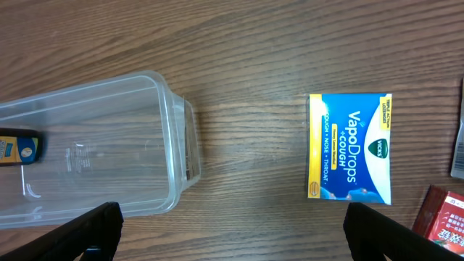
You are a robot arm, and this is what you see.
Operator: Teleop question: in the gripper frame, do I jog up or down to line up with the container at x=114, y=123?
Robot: down
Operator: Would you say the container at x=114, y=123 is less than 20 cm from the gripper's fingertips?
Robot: nope
